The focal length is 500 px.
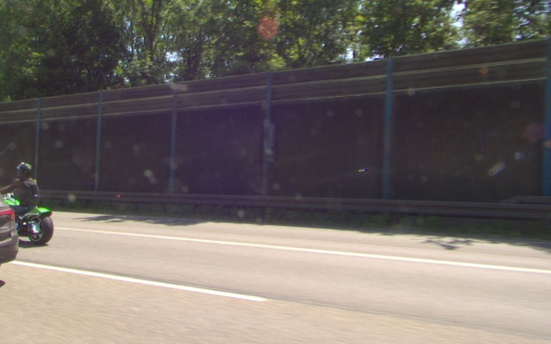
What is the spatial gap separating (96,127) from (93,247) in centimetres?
1214

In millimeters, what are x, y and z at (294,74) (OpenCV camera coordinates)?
(602, -3114, 16566)

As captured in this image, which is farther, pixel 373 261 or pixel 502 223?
pixel 502 223

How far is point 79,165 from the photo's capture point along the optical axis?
68.3 ft

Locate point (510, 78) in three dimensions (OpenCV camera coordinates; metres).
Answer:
(6.15, -2.38, 13.83)

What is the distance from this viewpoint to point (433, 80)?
14.7m

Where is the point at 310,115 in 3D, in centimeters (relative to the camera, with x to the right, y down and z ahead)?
(109, -175, 1616)

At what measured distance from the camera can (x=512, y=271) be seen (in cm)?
824

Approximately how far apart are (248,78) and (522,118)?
8382 mm

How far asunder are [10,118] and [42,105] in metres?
2.42

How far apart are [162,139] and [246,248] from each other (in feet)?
33.2

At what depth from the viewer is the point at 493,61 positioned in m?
14.0

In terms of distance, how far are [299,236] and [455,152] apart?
5.37 meters

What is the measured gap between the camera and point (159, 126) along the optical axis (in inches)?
745

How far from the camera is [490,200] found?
45.5 feet

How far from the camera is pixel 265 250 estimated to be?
9799 millimetres

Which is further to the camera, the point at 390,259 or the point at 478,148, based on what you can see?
the point at 478,148

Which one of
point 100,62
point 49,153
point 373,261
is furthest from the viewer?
point 100,62

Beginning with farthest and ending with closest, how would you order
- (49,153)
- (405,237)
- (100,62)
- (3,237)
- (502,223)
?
1. (100,62)
2. (49,153)
3. (502,223)
4. (405,237)
5. (3,237)

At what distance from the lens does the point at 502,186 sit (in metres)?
13.7

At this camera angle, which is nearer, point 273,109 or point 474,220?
point 474,220

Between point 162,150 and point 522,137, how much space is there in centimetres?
1191

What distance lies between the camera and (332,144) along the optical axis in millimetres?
15832
